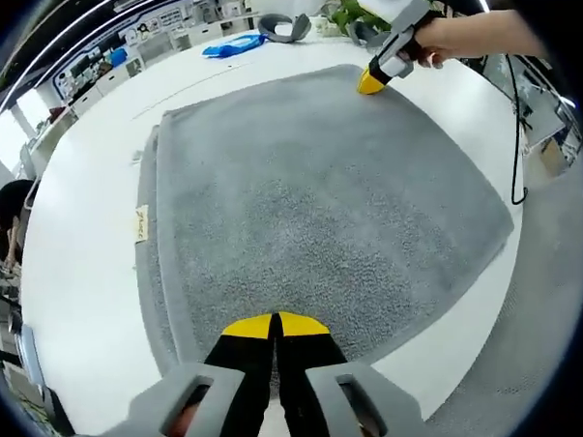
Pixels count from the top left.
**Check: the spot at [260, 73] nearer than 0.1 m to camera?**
Nope.

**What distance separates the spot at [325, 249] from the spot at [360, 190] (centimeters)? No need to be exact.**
Roughly 6 cm in a straight line.

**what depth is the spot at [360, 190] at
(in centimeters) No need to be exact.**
Close to 16 cm.

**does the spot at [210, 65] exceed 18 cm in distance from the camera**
Yep.

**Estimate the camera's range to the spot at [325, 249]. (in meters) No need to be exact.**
It's roughly 0.13 m from the lens.

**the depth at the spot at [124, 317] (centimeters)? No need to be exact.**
Looks like 12 cm.

